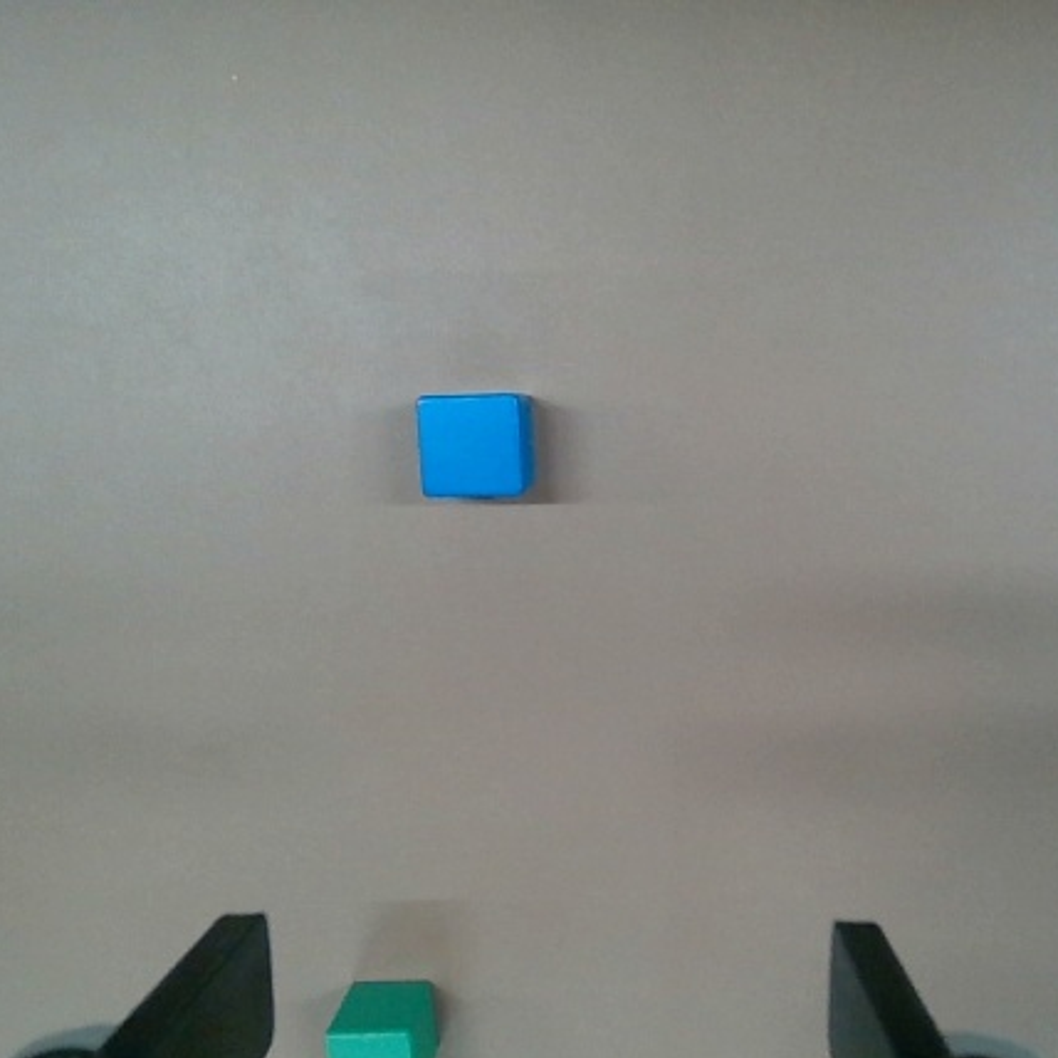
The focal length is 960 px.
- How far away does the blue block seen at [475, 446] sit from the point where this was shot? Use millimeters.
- 464 mm
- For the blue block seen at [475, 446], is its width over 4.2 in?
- No
